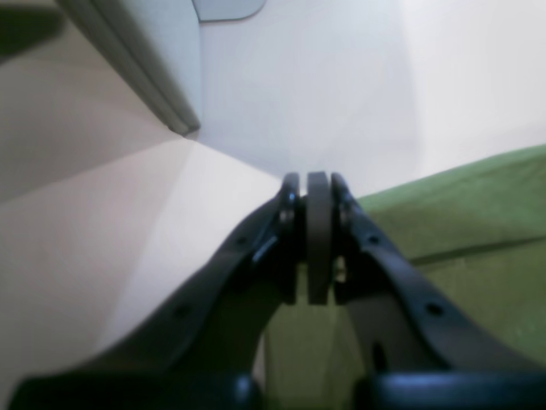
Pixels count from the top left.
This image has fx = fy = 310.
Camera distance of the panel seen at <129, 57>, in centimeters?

I'd say 16.9 centimeters.

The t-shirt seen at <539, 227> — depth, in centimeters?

The depth is 20.1 centimeters.

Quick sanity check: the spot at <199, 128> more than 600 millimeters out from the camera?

nope

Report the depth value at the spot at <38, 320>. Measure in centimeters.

24.3 centimeters, roughly.

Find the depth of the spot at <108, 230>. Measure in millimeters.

Looks like 250 millimeters.

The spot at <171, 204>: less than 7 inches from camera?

nope

